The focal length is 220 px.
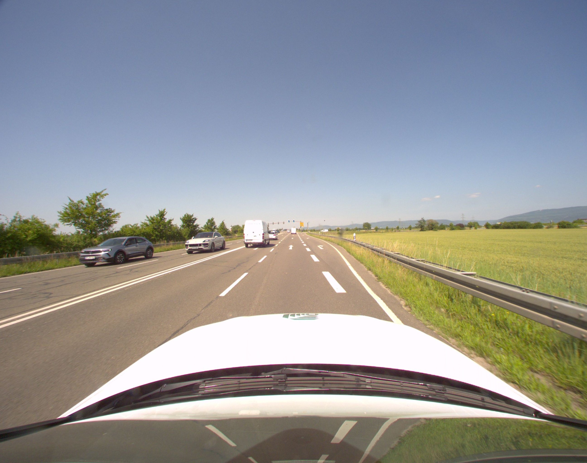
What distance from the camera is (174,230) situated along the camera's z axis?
3505 centimetres

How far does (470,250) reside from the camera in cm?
2071

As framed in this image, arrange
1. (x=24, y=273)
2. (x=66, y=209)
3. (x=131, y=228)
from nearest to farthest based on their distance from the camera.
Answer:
(x=24, y=273), (x=66, y=209), (x=131, y=228)

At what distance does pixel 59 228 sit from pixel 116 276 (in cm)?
1365

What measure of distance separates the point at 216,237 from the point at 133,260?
20.9 ft

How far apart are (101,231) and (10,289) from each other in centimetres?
1870

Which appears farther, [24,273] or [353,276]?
[24,273]

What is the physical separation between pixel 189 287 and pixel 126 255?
991 cm

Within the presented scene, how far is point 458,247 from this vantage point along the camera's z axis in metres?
25.0

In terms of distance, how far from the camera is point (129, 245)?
43.3ft

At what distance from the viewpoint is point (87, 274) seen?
904 cm

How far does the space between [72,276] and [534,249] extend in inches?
1287

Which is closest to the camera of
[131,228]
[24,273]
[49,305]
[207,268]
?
[49,305]

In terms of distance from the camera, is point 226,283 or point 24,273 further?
point 24,273

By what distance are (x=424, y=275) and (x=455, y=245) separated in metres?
27.5

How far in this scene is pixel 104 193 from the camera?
22.2 metres

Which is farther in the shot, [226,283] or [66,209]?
[66,209]

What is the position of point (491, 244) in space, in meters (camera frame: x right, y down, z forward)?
(23.21, 1.73, 26.36)

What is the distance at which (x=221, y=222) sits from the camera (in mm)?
61216

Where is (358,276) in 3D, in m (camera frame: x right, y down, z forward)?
(2.00, 1.52, 7.23)

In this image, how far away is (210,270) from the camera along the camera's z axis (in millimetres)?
8707

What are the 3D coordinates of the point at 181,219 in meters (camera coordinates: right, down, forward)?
(-21.73, -1.93, 40.94)

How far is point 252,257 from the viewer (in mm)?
12838
